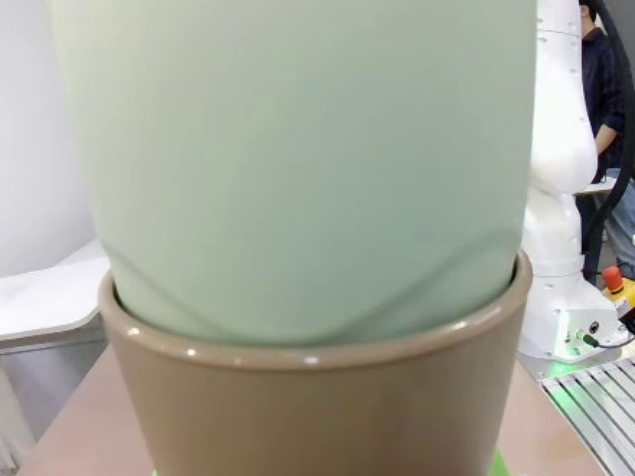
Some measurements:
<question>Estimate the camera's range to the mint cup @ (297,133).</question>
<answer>Roughly 59 mm.</answer>
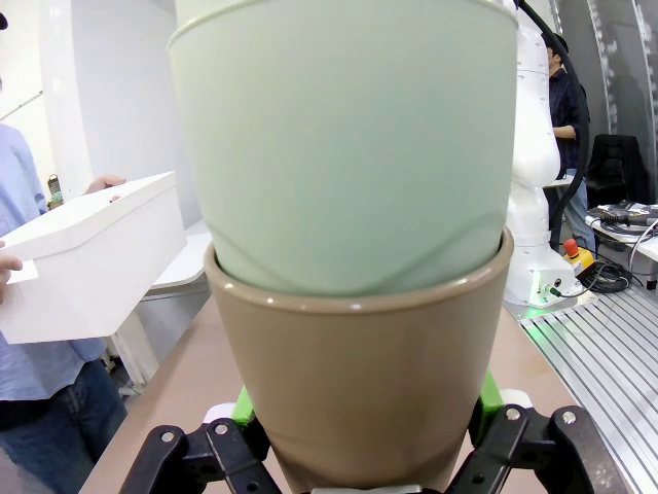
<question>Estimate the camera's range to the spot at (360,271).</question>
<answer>Roughly 66 mm.</answer>
